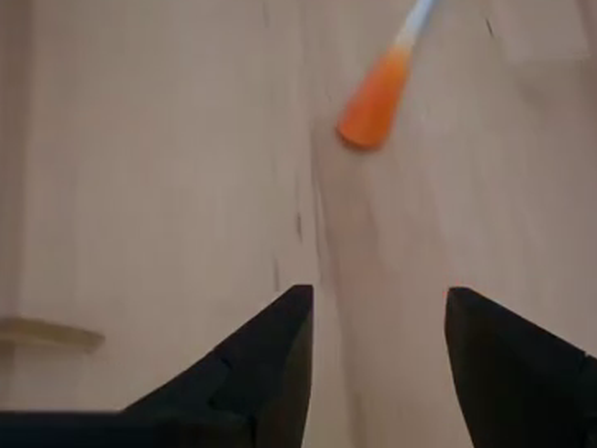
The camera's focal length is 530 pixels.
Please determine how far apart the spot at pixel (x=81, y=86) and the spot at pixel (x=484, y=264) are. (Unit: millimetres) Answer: About 176 millimetres
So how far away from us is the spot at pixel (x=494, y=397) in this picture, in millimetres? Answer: About 80 millimetres
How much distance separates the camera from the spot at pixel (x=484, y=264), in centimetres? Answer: About 20.4 centimetres
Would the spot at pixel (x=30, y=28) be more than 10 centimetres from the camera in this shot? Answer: Yes
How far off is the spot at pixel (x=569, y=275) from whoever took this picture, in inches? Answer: About 8.0 inches
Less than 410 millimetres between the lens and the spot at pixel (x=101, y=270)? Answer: Yes
